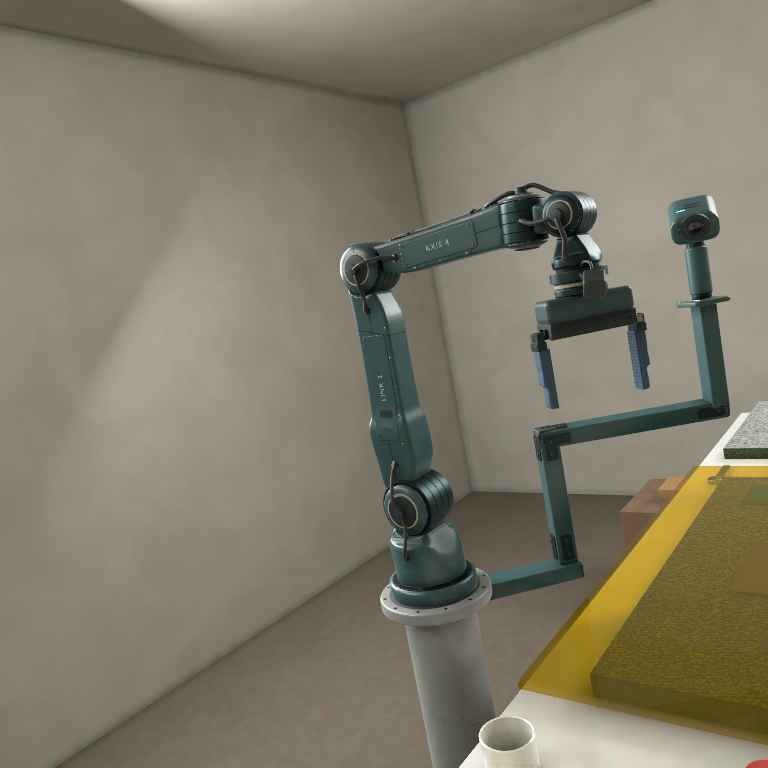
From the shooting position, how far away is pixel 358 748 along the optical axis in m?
2.163

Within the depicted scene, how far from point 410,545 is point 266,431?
230.4 cm

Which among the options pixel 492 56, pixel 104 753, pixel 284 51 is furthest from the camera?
pixel 492 56

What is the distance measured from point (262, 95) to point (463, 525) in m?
2.605

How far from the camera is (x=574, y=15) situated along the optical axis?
3.384 m

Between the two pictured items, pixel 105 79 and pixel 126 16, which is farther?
pixel 105 79

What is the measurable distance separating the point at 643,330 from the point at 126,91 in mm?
2658

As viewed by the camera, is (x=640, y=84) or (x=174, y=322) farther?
(x=640, y=84)

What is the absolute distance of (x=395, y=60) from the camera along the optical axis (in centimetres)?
353.5

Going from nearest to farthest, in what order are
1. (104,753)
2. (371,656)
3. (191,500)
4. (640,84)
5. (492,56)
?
1. (104,753)
2. (371,656)
3. (191,500)
4. (640,84)
5. (492,56)

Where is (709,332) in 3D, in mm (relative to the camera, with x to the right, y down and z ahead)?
(508, -80, 1057)

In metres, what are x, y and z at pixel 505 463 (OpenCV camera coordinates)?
(0.799, 0.523, 4.451)

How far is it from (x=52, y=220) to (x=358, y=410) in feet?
6.023

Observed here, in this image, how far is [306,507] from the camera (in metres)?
3.417

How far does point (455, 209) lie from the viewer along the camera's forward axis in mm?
4285

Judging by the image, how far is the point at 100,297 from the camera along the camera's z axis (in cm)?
264.1

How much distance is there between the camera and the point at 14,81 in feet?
8.024

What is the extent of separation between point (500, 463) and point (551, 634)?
1909 millimetres

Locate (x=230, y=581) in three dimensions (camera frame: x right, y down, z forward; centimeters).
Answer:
(-68.5, 88.1, 302.0)

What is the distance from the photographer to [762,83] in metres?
3.177

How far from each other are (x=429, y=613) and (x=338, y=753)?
1.454 metres

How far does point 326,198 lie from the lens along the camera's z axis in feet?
12.172

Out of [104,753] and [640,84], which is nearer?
[104,753]
